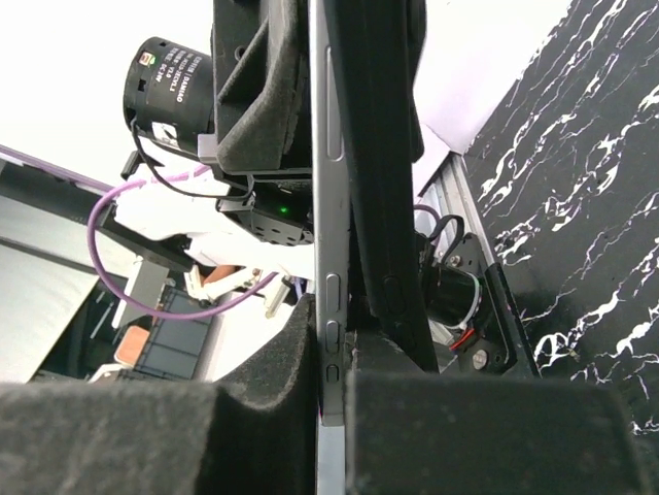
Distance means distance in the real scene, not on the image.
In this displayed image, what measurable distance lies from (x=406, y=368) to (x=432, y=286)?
378 mm

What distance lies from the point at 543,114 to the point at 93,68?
1.946 feet

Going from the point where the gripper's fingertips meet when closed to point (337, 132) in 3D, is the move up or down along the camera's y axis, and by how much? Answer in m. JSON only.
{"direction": "up", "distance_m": 0.041}

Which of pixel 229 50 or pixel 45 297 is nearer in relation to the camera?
pixel 229 50

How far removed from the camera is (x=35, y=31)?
61.2 cm

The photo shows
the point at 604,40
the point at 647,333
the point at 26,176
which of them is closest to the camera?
the point at 647,333

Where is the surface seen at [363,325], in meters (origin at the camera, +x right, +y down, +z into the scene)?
(0.009, 0.019, 0.109)

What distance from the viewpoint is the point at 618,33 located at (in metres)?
0.42

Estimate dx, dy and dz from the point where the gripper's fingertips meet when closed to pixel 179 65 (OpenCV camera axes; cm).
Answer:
(-8.0, -11.3, 8.6)

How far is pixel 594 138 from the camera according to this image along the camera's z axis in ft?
1.29

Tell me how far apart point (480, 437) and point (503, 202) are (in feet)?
1.70

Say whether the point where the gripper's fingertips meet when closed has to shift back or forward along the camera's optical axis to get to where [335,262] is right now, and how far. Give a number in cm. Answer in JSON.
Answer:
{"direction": "back", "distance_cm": 4.9}

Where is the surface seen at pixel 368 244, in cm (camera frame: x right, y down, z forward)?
(0.8, -0.1, 9.5)

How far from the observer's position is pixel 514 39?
57.7cm

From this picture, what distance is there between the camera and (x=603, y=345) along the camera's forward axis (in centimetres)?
30.8

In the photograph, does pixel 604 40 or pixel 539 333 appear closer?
pixel 539 333

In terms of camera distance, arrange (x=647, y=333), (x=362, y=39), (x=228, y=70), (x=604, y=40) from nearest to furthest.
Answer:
1. (x=362, y=39)
2. (x=228, y=70)
3. (x=647, y=333)
4. (x=604, y=40)

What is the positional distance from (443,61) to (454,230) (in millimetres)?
233

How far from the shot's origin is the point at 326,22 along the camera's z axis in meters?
0.07

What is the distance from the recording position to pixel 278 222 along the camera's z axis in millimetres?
298

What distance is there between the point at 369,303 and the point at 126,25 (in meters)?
0.63

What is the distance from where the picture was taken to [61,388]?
0.114 feet

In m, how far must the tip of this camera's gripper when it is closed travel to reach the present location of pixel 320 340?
0.04

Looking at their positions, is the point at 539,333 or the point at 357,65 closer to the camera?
the point at 357,65

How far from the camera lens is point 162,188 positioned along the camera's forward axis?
0.41 metres

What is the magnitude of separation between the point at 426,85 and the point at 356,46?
59.7 cm

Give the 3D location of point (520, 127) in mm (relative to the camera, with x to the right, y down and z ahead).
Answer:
(233, -146, 528)
